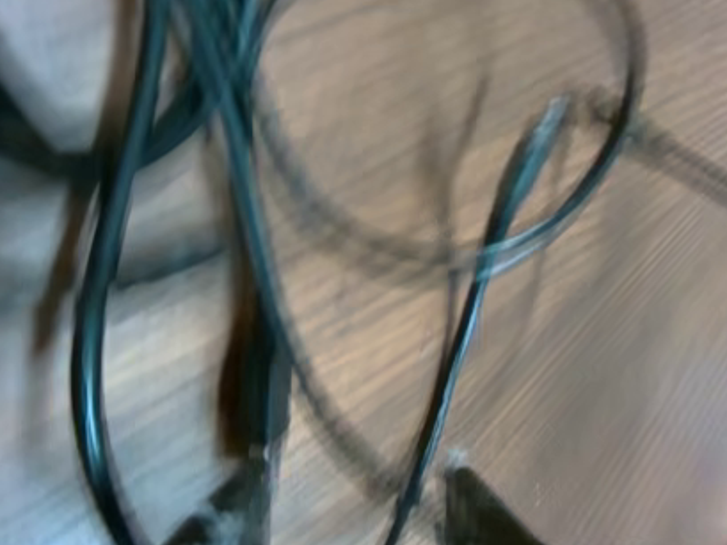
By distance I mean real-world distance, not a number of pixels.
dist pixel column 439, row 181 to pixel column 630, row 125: 13.1 cm
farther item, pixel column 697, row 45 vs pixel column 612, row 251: pixel column 697, row 45
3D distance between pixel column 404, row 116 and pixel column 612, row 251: 13.9 cm
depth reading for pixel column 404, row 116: 17.3 cm
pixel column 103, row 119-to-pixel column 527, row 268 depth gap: 10.0 cm
